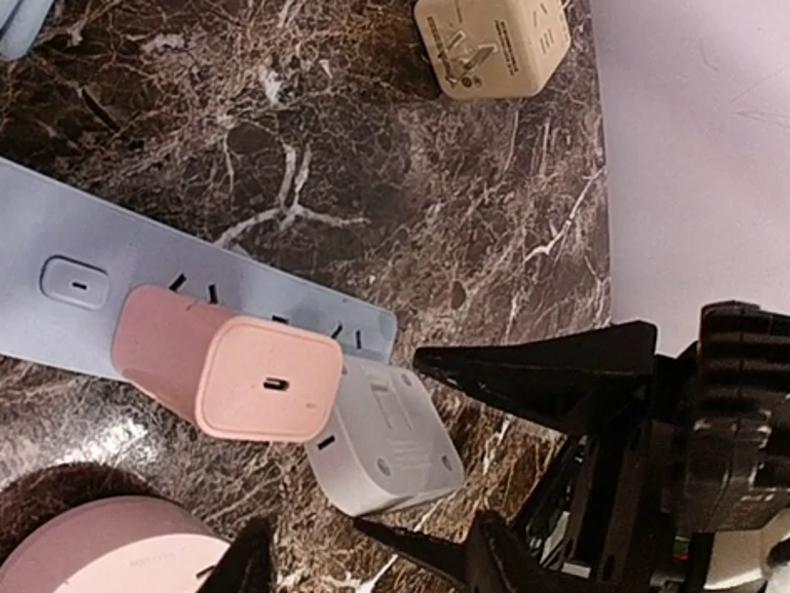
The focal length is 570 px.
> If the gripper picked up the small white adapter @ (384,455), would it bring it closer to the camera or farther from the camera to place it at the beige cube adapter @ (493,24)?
farther
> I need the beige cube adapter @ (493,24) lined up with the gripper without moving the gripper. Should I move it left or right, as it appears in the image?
left
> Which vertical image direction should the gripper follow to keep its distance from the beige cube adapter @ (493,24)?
down
